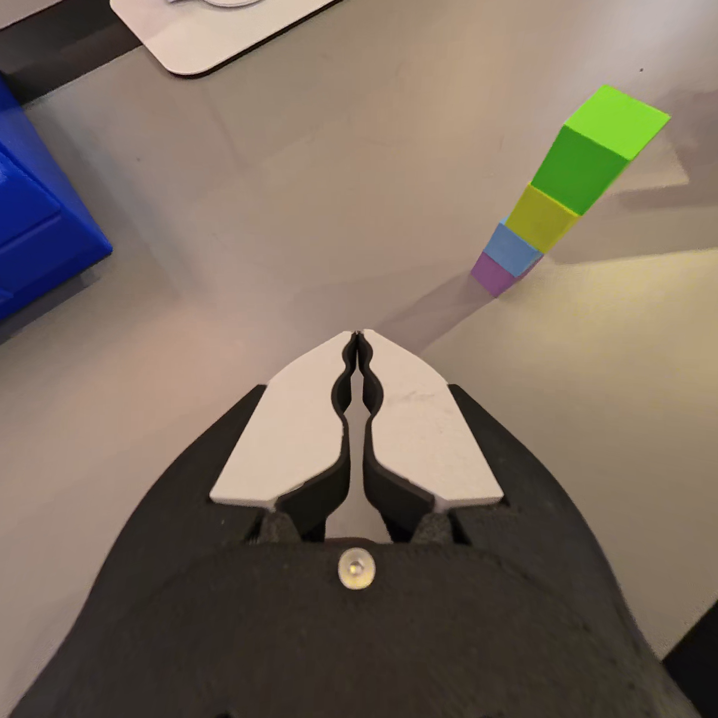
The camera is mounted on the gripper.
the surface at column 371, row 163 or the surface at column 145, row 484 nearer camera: The surface at column 145, row 484
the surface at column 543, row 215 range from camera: 13.4 cm
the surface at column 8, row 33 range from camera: 29.5 cm
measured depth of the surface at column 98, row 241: 19.1 cm
